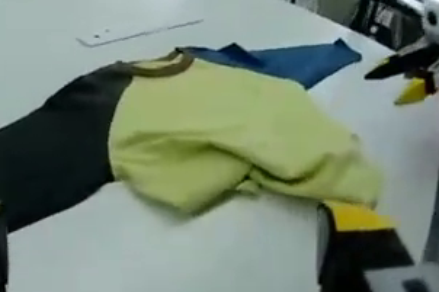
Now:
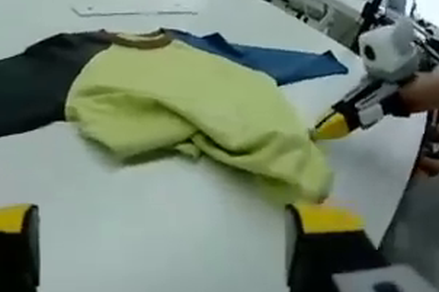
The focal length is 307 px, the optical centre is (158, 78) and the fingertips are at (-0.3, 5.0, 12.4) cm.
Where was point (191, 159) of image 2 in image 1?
[251, 197]
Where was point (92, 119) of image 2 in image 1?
[143, 174]
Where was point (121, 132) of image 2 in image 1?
[177, 184]
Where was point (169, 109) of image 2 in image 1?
[219, 148]
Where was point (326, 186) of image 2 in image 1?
[379, 193]
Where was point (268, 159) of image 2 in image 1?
[329, 182]
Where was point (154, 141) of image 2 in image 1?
[213, 187]
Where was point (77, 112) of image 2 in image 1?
[125, 168]
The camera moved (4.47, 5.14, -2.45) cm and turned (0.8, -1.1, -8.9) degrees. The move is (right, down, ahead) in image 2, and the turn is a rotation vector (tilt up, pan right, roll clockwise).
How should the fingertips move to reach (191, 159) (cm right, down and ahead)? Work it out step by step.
Same point in image 1: (251, 197)
Lens distortion: too large to triangulate
Depth ≈ 30.1 cm
Right of the camera ≈ 3.3 cm
Down from the camera ≈ 8.2 cm
From the fingertips = (right, down, depth) − fingertips = (3.3, 8.2, 30.1) − (-0.3, 5.0, 12.4) = (3.6, 3.2, 17.7) cm
Between the fingers? no
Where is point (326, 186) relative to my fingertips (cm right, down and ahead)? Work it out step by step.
Same point in image 1: (379, 193)
Lens distortion: too large to triangulate
Depth ≈ 27.7 cm
Right of the camera ≈ 17.8 cm
Down from the camera ≈ 11.5 cm
From the fingertips = (right, down, depth) − fingertips = (17.8, 11.5, 27.7) − (-0.3, 5.0, 12.4) = (18.1, 6.5, 15.3) cm
Between the fingers? no
